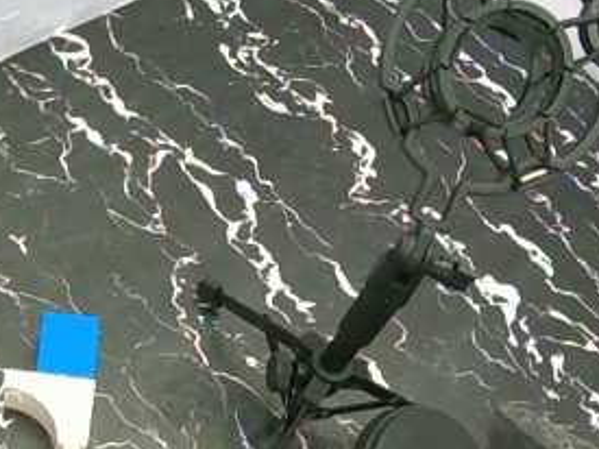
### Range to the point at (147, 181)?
roughly 23.1 in

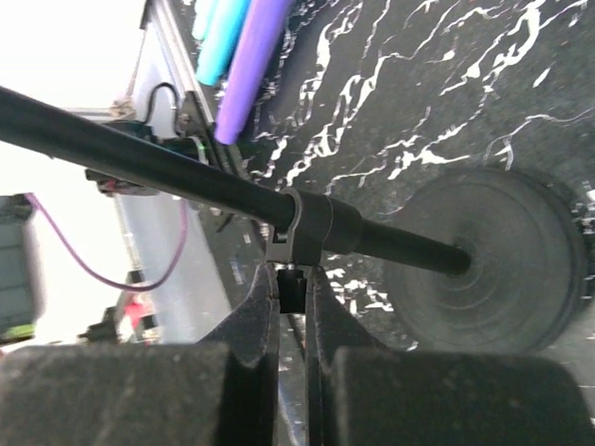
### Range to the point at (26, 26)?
roughly 23.8 in

